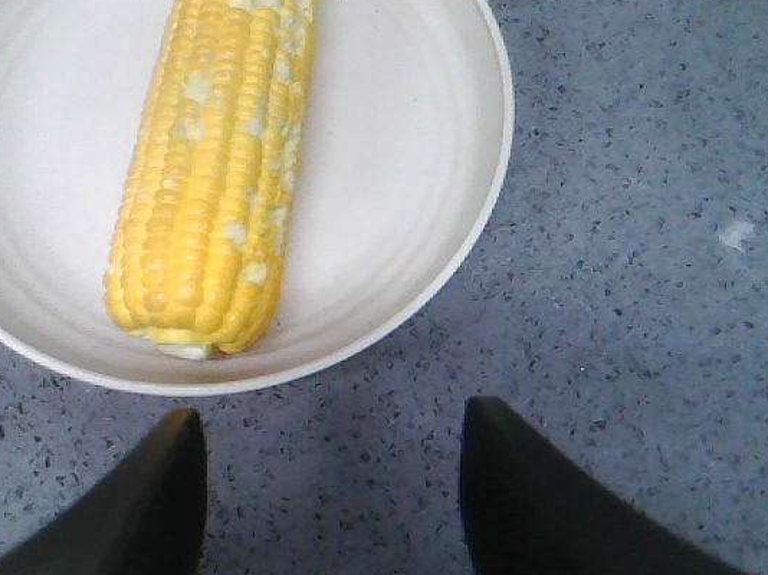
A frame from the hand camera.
right shift needed to reach the yellow corn cob at <193, 279>? Reply YES or NO.

NO

right shift needed to reach the white plate at <26, 72>? Reply YES or NO.

NO

Per the end effector's camera, does it need to go up or down to point at the white plate at <26, 72>?

Up

How far from the camera would you say the white plate at <26, 72> is?

Around 24.8 cm

How far from the camera would you say the yellow corn cob at <193, 279> is?

Around 17.8 cm

The yellow corn cob at <193, 279>: how far above or below the gripper axis, as the wrist camera sees it?

Up by 0.5 cm

